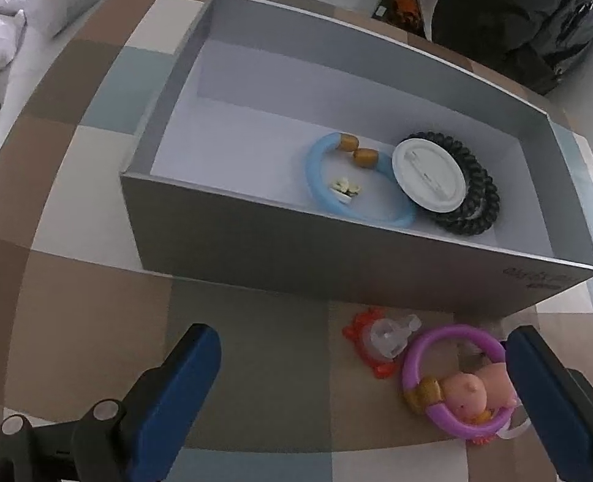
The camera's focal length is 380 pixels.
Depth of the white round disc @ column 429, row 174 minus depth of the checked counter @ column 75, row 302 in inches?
1.9 inches
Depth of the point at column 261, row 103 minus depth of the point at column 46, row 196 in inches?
1.7 inches
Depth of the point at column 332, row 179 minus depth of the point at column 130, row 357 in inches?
2.1 inches
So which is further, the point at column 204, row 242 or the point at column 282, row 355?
The point at column 282, row 355
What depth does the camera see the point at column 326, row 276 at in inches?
5.0 inches
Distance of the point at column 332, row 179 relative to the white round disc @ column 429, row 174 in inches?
1.8 inches
